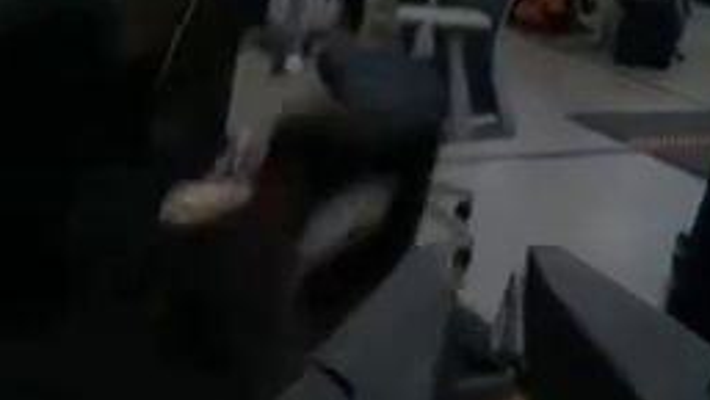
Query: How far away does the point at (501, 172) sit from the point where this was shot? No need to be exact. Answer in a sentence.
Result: The range from the camera to the point at (501, 172) is 3.65 metres.
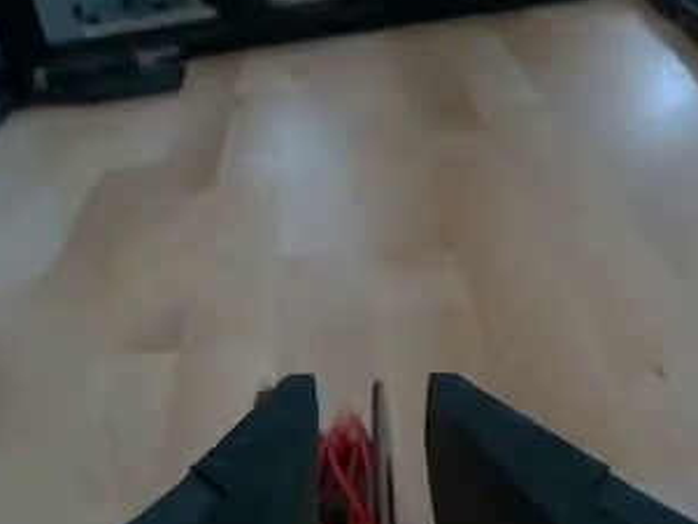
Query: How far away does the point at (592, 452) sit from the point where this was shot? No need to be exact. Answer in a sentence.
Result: The range from the camera to the point at (592, 452) is 0.26 metres.
